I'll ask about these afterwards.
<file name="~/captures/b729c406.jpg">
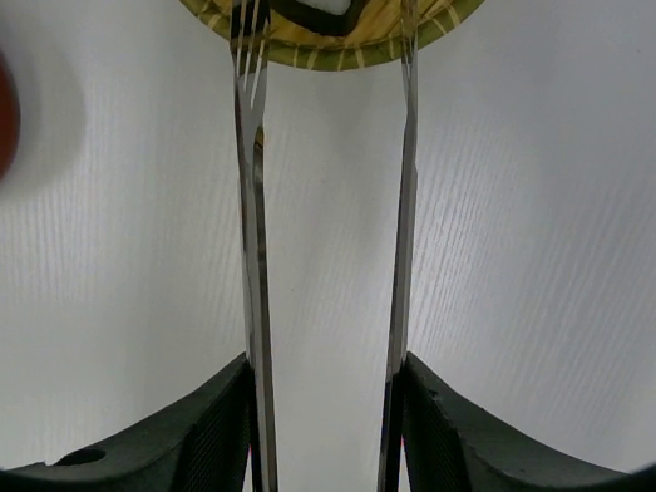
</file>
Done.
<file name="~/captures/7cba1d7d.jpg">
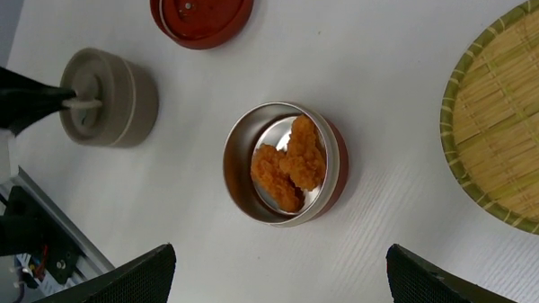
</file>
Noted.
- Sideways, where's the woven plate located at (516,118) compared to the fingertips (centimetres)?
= right by 18.1
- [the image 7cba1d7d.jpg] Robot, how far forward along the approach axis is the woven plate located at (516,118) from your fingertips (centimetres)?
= 14.1
